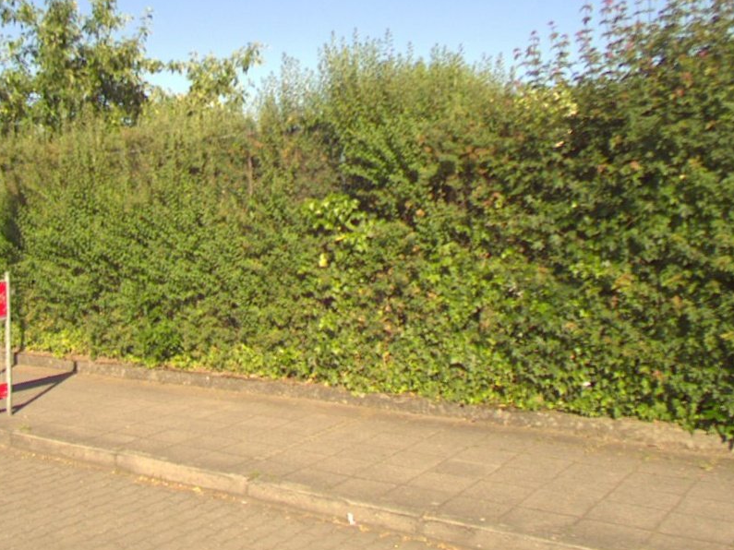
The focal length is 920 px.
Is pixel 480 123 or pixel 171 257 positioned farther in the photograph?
pixel 171 257

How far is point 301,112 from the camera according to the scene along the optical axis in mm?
7468

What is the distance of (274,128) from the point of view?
7.45m

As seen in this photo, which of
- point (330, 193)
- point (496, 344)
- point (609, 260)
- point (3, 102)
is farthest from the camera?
point (3, 102)

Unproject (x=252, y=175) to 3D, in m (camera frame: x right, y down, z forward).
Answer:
(-0.96, -0.80, 7.69)

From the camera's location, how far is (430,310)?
271 inches

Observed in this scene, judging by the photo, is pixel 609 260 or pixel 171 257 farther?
pixel 171 257

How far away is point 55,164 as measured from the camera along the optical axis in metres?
8.50

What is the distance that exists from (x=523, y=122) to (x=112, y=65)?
608cm

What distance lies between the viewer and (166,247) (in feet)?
25.4

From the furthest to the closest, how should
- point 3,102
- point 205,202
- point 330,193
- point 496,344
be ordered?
point 3,102 > point 205,202 > point 330,193 > point 496,344

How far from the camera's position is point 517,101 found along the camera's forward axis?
265 inches

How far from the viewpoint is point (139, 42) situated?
1067cm

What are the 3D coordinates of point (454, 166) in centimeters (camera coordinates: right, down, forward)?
(58, -74, 670)

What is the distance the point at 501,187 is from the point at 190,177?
2.65m

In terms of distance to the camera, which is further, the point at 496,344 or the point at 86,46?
the point at 86,46

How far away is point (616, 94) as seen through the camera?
613 centimetres

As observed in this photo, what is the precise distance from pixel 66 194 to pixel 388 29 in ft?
11.1

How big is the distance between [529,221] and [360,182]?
1271 mm

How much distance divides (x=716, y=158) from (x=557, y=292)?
48.7 inches

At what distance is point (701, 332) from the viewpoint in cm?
587

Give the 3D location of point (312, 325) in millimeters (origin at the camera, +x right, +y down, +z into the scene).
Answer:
(-450, 389, 7487)

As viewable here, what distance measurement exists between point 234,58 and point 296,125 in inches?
183
